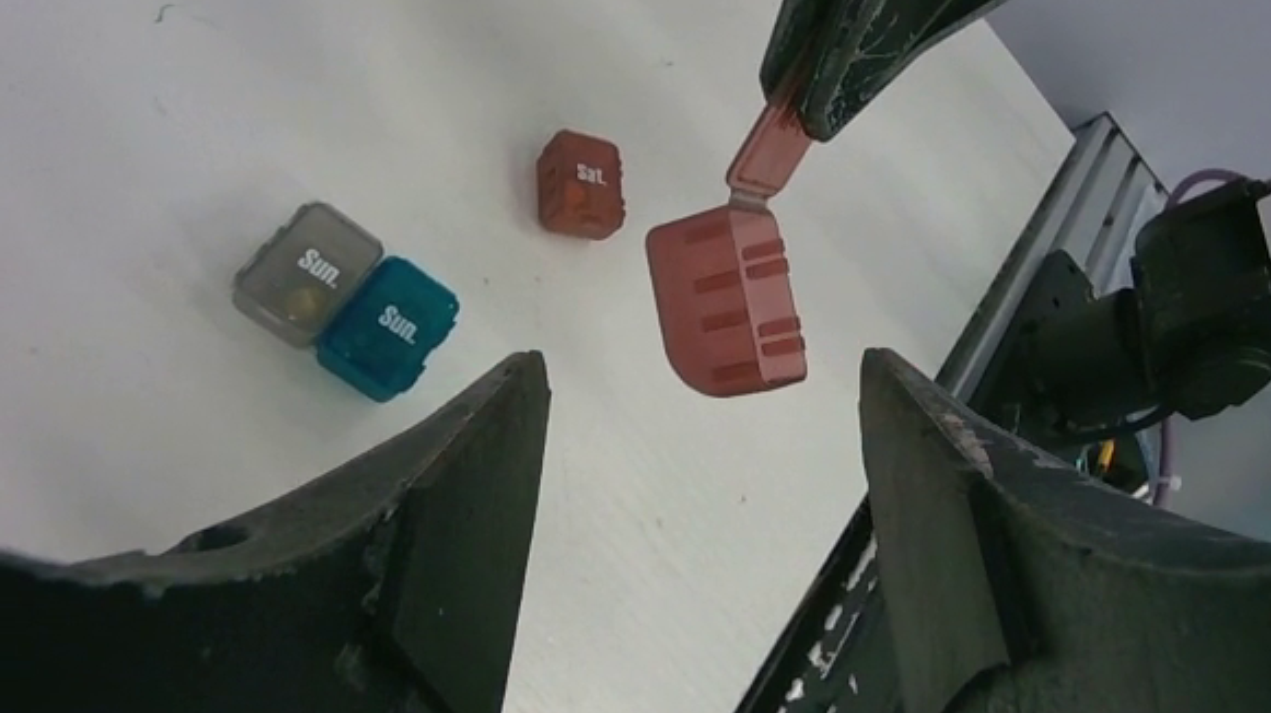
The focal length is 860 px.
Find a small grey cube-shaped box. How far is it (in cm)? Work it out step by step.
Location: (302, 274)
Edge pixels: (261, 325), (349, 219)
Size in pixels = √((349 - 261)² + (325 - 219)²) = 138 px
Actual size ≈ 4.0 cm
Depth = focal length · actual size / size in pixels = 860 · 4.0 / 138 = 24.9 cm
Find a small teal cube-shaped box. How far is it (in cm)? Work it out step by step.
Location: (377, 344)
Edge pixels: (350, 383), (426, 276)
Size in pixels = √((426 - 350)² + (383 - 276)²) = 131 px
Actual size ≈ 3.9 cm
Depth = focal length · actual size / size in pixels = 860 · 3.9 / 131 = 25.6 cm
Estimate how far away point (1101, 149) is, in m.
0.663
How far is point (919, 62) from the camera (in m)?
0.555
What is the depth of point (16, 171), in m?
0.236
